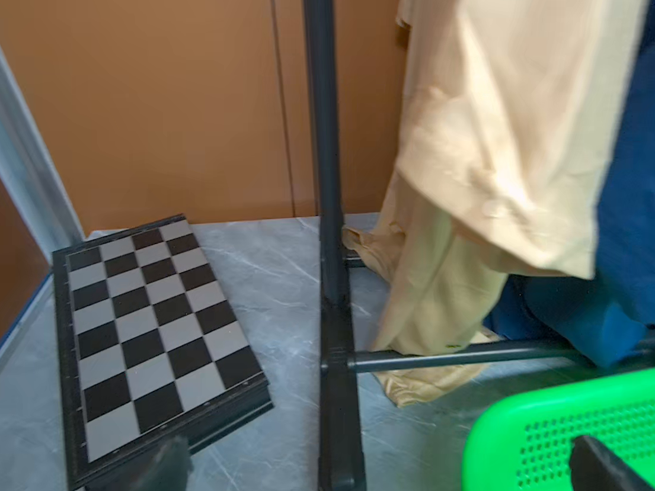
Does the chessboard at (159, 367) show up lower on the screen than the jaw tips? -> no
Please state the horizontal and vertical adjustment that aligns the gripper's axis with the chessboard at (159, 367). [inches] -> left by 8.4 in, down by 7.4 in
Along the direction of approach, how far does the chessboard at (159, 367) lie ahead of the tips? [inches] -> 8.8 in
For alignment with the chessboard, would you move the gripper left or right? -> left
